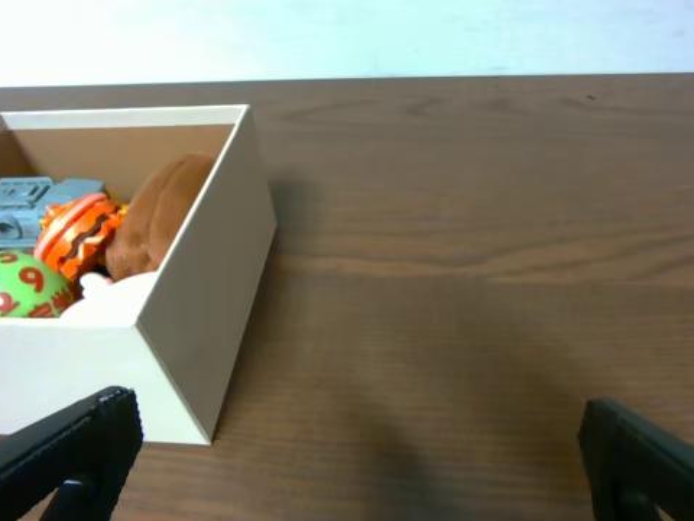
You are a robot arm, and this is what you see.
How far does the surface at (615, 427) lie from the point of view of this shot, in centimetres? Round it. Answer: Roughly 8 cm
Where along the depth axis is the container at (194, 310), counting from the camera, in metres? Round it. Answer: Roughly 0.23 m
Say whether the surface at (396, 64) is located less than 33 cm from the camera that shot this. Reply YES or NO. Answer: NO
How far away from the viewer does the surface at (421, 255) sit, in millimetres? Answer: Roughly 344 mm
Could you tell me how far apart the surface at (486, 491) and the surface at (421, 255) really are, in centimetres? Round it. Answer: Roughly 17 cm
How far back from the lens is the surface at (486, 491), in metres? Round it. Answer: Roughly 0.22 m
